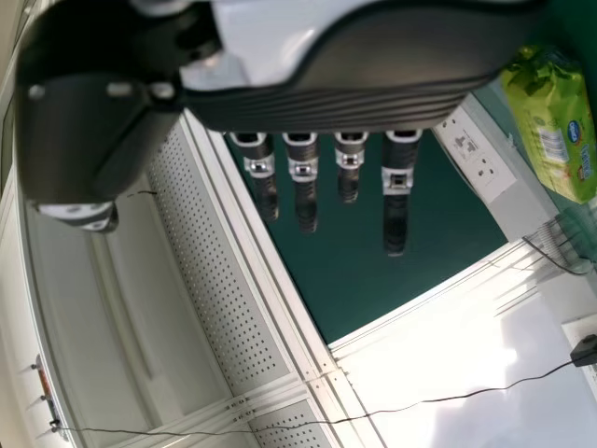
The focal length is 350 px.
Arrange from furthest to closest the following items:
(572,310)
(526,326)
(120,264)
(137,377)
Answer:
1. (120,264)
2. (137,377)
3. (526,326)
4. (572,310)

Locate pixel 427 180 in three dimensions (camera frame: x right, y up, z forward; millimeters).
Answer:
(230, 93, 715)

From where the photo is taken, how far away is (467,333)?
2.207 ft

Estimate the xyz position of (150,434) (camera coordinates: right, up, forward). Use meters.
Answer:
(-0.395, -0.495, 0.689)

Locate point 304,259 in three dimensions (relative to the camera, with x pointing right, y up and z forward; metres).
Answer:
(-0.034, -0.088, 0.865)

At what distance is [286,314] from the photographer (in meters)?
0.876

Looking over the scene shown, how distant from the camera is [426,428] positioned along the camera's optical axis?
699 millimetres

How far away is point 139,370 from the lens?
0.779 m

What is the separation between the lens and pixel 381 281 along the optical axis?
0.768m

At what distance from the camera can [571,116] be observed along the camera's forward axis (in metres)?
0.171

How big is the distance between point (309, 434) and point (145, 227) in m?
0.811

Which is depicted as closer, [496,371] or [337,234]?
[496,371]

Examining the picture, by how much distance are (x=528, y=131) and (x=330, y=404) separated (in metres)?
0.804

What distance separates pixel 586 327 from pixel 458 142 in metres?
0.412

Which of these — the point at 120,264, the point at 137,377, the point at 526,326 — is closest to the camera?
the point at 526,326

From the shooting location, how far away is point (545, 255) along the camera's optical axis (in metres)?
0.577

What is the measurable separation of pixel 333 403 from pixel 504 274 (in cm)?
50.7

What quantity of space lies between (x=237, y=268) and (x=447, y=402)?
637 millimetres

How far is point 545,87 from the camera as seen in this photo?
0.533 feet

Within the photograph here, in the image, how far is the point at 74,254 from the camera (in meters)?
0.797

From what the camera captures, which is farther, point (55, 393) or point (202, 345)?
point (202, 345)

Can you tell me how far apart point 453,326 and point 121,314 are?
816 millimetres

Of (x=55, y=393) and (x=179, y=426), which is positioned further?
(x=179, y=426)
